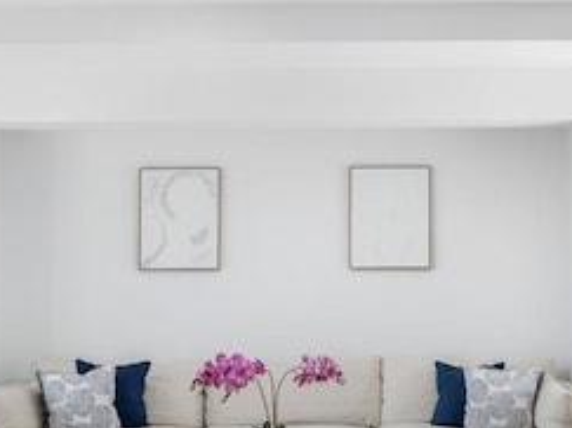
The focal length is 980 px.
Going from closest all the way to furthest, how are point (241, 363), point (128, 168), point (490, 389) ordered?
point (241, 363)
point (490, 389)
point (128, 168)

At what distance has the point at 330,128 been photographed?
20.1 feet

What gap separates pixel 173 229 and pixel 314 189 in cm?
93

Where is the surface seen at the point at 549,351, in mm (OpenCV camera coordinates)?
(1667, 868, 6054)

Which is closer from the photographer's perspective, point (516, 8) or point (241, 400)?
point (516, 8)

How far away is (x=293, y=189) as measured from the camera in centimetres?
633

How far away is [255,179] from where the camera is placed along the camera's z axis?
6360mm

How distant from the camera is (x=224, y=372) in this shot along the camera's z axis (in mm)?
4250

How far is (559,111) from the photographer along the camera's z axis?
223 inches

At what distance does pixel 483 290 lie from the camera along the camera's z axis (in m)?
6.15

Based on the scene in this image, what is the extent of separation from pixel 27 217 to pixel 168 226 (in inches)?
35.7

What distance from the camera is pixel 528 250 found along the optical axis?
614 cm

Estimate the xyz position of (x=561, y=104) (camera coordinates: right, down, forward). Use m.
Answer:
(1.60, -0.63, 5.65)

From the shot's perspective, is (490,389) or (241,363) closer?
(241,363)

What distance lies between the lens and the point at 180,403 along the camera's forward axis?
5887 mm

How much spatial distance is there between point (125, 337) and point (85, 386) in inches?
30.8

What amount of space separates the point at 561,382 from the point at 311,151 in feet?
6.98

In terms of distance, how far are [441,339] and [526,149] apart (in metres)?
1.33

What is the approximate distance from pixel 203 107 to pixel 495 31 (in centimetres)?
193

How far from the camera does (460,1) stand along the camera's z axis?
4538 millimetres

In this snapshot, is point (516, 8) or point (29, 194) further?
point (29, 194)

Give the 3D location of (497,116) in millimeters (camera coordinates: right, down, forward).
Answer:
(1235, -567, 5695)

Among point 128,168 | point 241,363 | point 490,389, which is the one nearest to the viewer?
point 241,363
